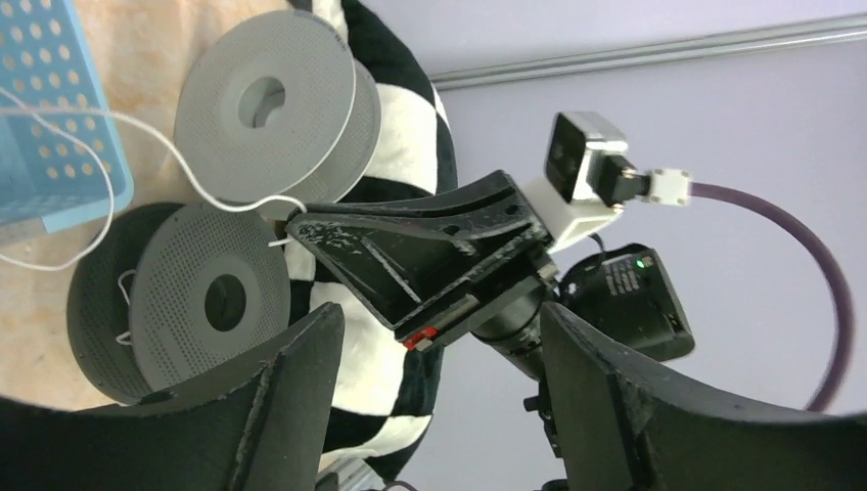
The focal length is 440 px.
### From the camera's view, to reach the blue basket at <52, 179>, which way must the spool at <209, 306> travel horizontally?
Left.

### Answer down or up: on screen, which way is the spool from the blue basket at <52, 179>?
Down.

